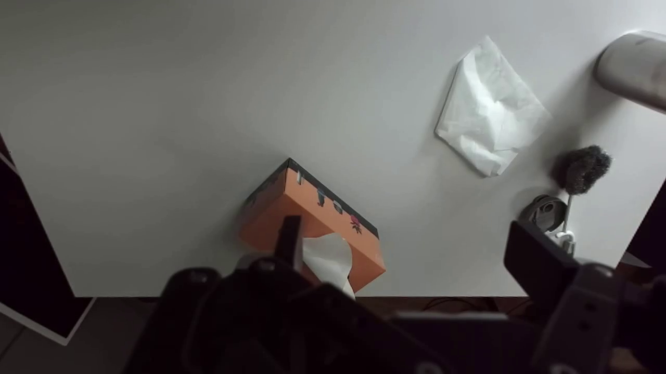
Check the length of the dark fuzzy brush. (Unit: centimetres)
9.2
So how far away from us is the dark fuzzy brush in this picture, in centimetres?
65.7
